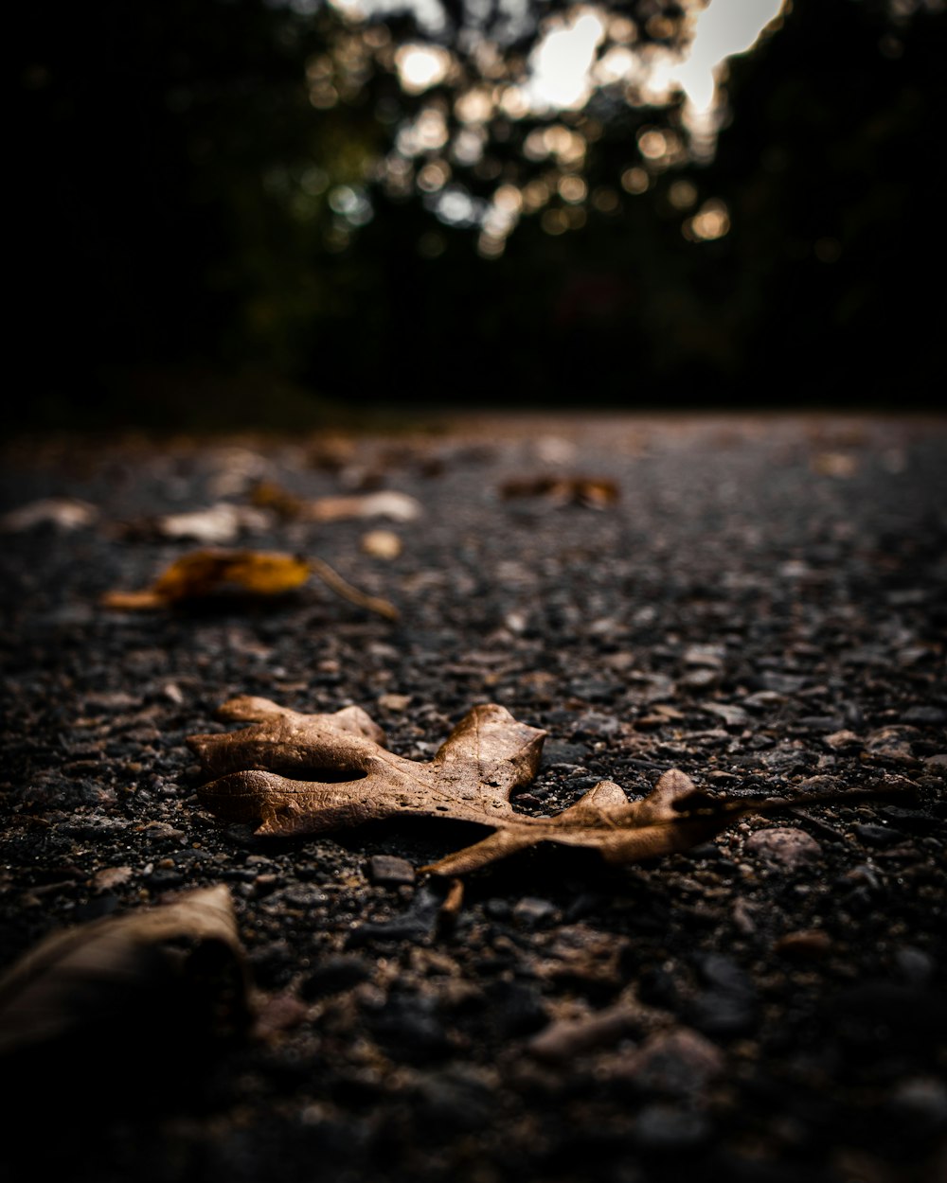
estimated depth of the curled leaf at [449, 786]: 0.204 m
depth reading for the spot at pixel [61, 974]: 0.147 m
the small stone at [672, 1063] depth (from camera): 0.150 m
camera depth of the spot at pixel [317, 831]: 0.195 m
point-to-point distance the spot at pixel [317, 831]–the curled leaf at [449, 786]: 0.027 m
